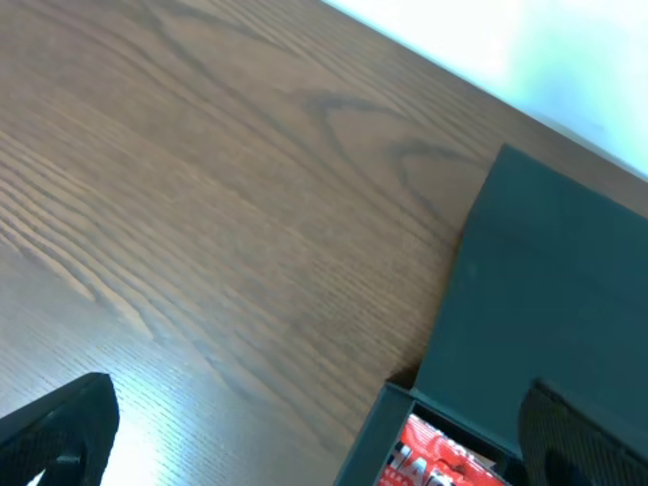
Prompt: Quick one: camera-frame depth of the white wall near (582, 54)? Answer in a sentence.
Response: The camera is separated from the white wall near (582, 54) by 35.4 cm.

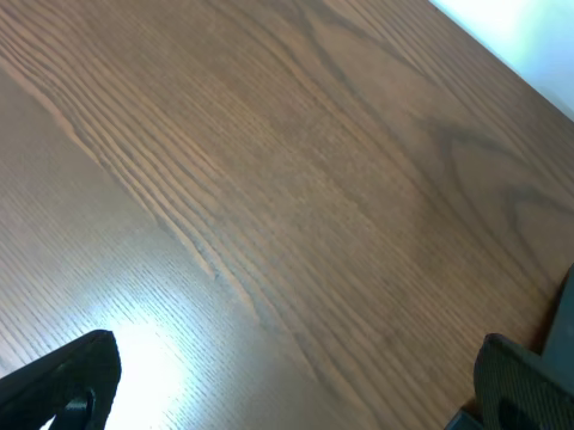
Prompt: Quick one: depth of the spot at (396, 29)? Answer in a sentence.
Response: The camera is separated from the spot at (396, 29) by 39.4 cm.

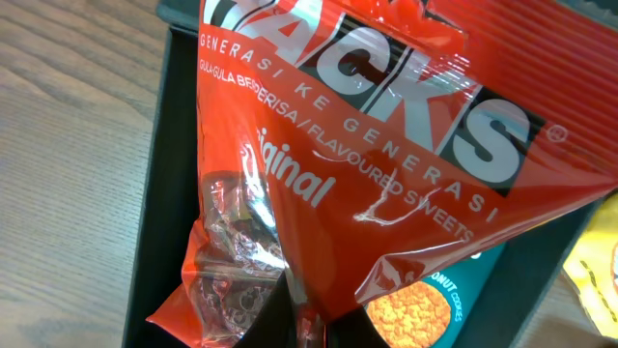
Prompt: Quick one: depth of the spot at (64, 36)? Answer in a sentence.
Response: The camera is separated from the spot at (64, 36) by 20.5 cm.

